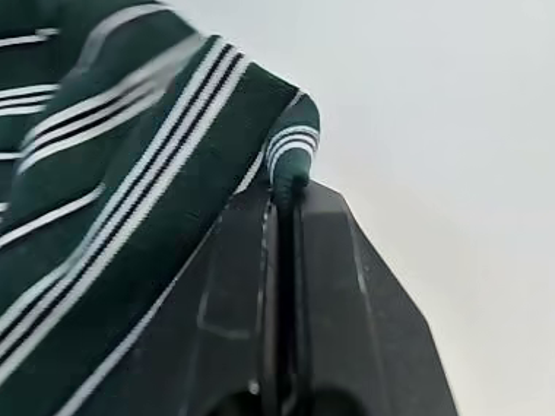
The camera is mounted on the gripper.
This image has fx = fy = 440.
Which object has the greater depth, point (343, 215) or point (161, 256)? Point (161, 256).
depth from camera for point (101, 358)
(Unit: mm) About 91 millimeters.
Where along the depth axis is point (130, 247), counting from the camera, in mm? About 96 millimeters.
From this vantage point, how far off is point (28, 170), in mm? About 116 millimeters.
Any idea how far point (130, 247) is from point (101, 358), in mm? About 23 millimeters.
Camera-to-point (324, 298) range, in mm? About 61 millimeters.
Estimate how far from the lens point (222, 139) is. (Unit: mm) About 100 millimeters.
